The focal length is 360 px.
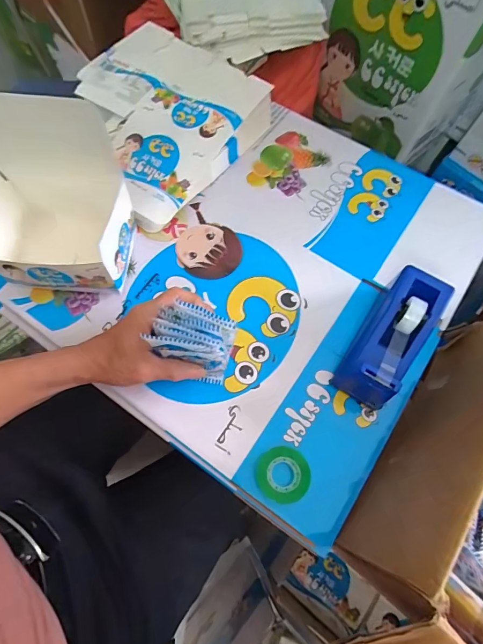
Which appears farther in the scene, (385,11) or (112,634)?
(385,11)

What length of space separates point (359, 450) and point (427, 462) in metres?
0.074

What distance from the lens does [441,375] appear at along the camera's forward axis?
461 mm

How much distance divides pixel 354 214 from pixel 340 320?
0.168m

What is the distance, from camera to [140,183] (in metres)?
0.479

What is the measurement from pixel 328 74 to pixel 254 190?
50.4cm

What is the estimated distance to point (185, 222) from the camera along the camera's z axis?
50.6 centimetres

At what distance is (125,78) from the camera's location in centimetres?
54.0

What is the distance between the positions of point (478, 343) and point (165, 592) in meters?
0.471

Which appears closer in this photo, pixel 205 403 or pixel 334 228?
pixel 205 403

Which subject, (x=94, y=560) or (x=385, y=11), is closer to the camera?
(x=94, y=560)

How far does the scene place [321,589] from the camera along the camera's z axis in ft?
1.808

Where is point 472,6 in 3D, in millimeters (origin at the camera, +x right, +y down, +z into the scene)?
(353, -484, 595)

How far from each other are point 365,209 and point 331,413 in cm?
29.5

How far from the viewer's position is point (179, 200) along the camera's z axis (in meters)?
0.466

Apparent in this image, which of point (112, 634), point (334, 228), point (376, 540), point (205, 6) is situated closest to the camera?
point (376, 540)

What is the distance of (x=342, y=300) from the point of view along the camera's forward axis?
0.470 meters

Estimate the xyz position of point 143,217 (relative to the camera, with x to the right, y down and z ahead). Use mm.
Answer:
(-129, -136, 472)

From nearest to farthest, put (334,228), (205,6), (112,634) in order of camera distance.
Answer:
(112,634), (334,228), (205,6)

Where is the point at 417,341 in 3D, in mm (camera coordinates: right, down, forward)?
(185, 21, 394)

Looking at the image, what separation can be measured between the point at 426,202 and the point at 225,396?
0.401m

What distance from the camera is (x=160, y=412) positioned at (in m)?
0.406

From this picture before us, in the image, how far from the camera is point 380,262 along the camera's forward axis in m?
0.499
